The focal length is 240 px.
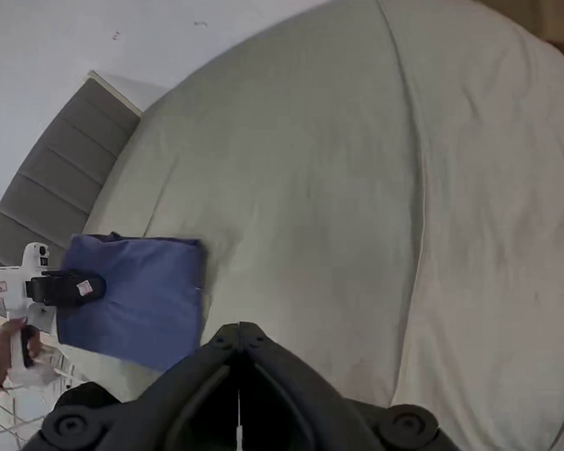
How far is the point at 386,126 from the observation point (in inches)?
11.91

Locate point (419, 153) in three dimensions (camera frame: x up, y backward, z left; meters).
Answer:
(0.085, -0.263, -0.171)

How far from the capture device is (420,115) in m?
0.28

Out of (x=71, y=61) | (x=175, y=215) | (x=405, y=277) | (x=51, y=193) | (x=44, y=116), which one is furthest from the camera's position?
(x=44, y=116)

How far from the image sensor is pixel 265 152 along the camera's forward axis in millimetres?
392

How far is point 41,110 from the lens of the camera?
0.93 m

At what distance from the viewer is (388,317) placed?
0.21 meters

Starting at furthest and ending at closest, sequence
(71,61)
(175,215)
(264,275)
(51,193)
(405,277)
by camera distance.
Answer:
(71,61) → (51,193) → (175,215) → (264,275) → (405,277)

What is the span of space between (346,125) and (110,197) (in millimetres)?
780

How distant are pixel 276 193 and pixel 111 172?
0.89 m

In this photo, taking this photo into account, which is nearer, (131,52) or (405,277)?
(405,277)

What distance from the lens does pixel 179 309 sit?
0.976 feet

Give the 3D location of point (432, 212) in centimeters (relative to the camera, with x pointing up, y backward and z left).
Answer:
(1.4, -23.0, -15.9)

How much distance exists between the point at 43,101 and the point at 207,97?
52.25 inches

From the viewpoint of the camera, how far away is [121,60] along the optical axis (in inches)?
31.78

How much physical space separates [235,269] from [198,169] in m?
0.26

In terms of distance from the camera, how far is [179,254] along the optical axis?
322 mm

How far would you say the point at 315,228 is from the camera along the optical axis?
0.29 metres

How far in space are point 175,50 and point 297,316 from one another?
3.764 ft

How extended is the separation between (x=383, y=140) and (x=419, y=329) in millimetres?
226

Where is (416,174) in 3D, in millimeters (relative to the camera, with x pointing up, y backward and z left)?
(57, -254, -158)

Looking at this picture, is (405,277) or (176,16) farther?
(176,16)

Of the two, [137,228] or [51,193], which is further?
[51,193]
